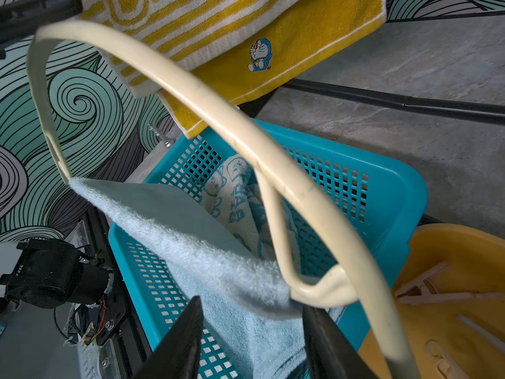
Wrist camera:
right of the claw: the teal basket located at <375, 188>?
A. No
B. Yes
B
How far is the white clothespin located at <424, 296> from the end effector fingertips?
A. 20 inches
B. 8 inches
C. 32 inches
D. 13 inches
B
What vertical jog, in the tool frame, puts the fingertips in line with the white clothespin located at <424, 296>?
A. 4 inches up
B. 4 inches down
B
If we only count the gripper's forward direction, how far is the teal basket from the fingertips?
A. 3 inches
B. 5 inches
B
